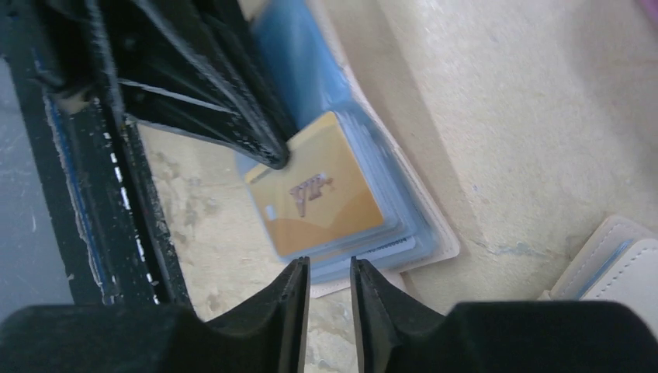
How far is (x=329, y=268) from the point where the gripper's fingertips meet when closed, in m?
0.04

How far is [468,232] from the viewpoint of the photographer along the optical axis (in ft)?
0.57

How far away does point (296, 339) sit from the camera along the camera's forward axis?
4.03 inches

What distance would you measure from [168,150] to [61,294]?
20.8 cm

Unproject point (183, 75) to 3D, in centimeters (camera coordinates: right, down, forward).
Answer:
(-6.7, -5.0, 14.8)

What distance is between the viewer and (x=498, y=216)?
16.6 centimetres

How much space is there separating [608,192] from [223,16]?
182 millimetres

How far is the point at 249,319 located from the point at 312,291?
0.478ft

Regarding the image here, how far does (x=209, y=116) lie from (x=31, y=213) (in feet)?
1.03

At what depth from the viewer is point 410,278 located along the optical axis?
188 mm

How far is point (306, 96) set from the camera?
6.18 inches

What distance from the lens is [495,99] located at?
0.532 feet

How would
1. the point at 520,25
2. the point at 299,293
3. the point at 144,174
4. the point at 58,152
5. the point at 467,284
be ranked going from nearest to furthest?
the point at 299,293, the point at 520,25, the point at 467,284, the point at 144,174, the point at 58,152

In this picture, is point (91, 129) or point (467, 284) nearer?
point (467, 284)

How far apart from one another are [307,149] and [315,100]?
23 mm

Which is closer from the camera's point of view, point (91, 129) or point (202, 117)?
point (202, 117)

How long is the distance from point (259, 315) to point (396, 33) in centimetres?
16.0

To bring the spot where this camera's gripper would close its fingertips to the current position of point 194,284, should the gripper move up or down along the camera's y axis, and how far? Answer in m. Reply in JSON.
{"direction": "down", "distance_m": 0.037}

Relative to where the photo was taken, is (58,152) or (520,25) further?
(58,152)

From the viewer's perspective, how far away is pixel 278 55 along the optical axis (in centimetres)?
15.9

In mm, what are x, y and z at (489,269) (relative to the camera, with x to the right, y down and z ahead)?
(78, 40, 170)

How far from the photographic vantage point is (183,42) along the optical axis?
0.12m

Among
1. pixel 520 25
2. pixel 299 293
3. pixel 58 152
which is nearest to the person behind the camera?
pixel 299 293

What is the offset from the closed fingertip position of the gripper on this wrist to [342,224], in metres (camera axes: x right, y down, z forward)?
(0.006, -0.020, 0.018)

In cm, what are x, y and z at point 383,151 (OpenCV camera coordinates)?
(2.2, -1.7, 15.0)

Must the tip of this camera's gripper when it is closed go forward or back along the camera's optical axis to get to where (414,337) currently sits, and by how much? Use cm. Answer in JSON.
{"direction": "back", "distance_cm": 10.0}

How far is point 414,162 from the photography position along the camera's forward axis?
0.18 meters
